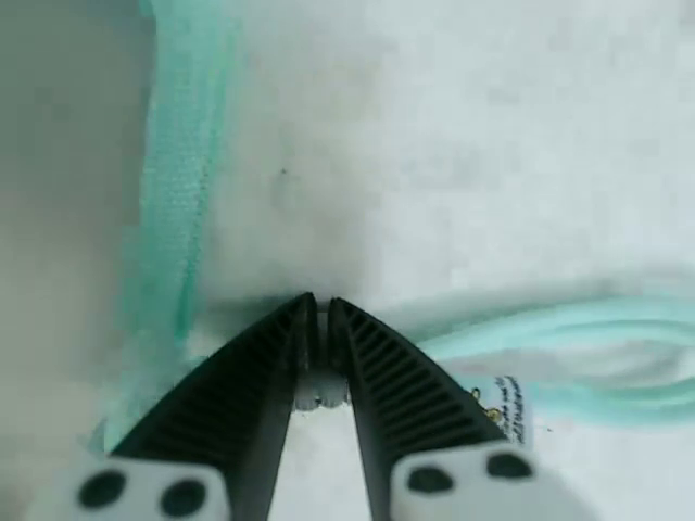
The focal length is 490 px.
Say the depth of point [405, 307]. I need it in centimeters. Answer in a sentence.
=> In this image, the depth of point [405, 307] is roughly 14.0cm.
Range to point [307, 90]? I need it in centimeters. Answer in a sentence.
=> In this image, the depth of point [307, 90] is roughly 11.6cm.
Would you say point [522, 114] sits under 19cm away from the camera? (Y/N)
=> Y.
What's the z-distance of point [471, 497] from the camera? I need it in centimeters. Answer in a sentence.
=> Seen from the camera, point [471, 497] lies at a depth of 7.4cm.
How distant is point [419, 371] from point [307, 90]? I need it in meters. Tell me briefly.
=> Straight-line distance, point [307, 90] to point [419, 371]: 0.069m.
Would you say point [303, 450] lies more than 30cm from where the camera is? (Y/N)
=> N.
